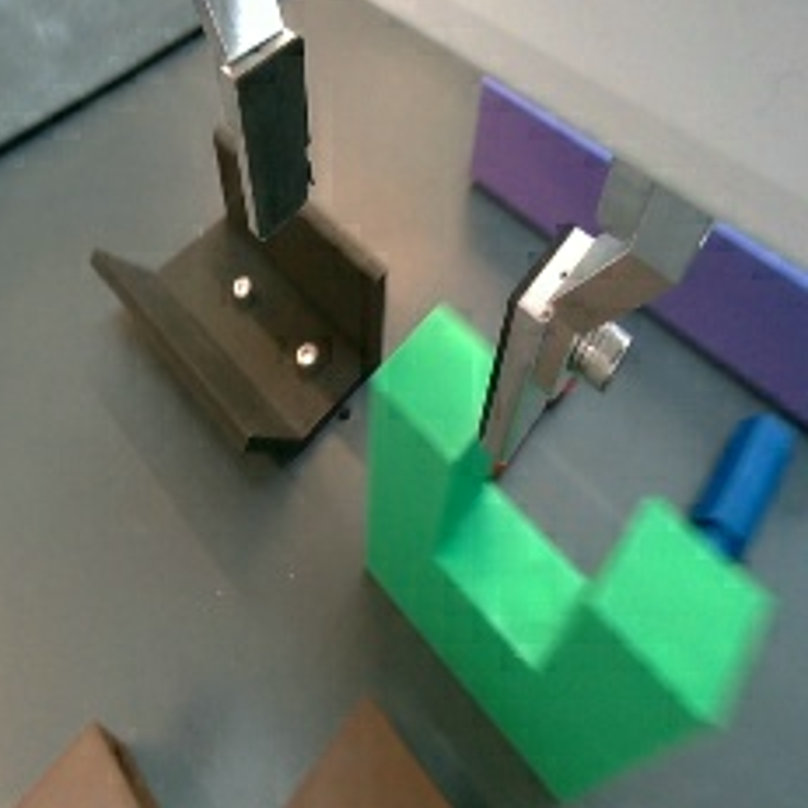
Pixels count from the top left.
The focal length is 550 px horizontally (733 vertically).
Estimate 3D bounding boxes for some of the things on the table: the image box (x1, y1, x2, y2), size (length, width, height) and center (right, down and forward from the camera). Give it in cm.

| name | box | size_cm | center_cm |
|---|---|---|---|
| green U-shaped block | [367, 308, 773, 798] | [10.8, 4.7, 9.8] | [4.2, 4.4, 18.3] |

